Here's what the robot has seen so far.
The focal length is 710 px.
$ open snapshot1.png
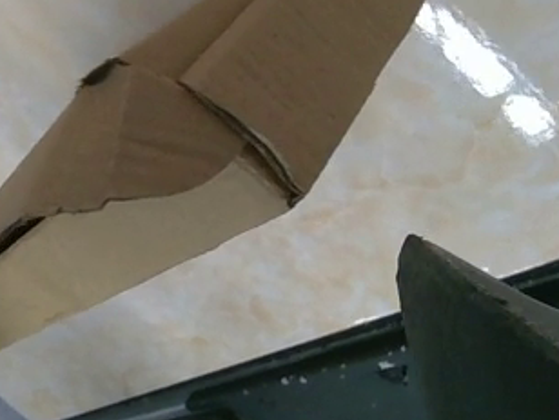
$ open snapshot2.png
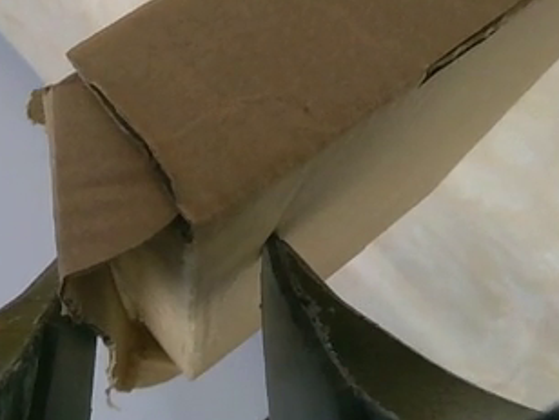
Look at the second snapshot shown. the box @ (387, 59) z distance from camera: 10.9 centimetres
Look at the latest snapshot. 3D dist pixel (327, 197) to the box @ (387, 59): 3.6 centimetres
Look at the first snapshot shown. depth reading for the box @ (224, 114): 13.2 centimetres
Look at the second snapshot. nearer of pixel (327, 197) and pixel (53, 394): pixel (53, 394)
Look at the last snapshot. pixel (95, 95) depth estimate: 10.6 centimetres
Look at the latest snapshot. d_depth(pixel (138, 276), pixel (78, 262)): 3.7 centimetres
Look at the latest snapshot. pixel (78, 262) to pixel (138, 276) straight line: 3.7 centimetres
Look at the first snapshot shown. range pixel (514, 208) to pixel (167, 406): 35.3 centimetres
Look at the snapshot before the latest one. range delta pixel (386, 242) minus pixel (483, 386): 22.0 centimetres
